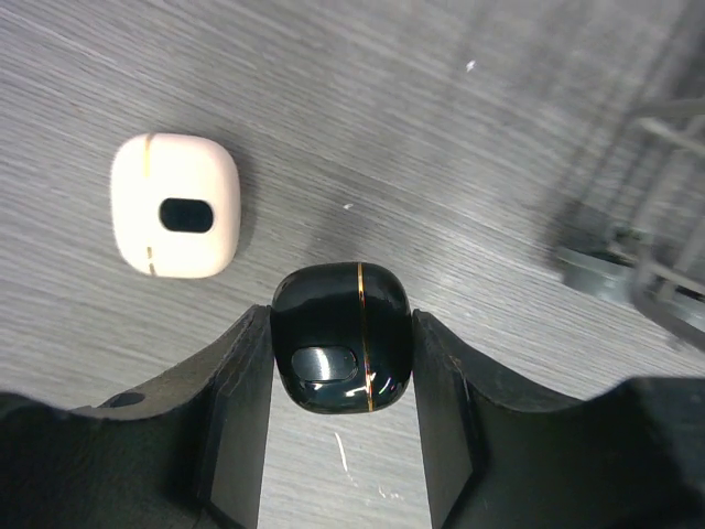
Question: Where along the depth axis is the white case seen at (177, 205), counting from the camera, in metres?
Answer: 0.150

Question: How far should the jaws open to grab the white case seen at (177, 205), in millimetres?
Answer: 44

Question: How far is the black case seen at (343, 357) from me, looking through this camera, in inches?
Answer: 5.2

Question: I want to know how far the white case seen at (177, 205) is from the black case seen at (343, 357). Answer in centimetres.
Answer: 7.8

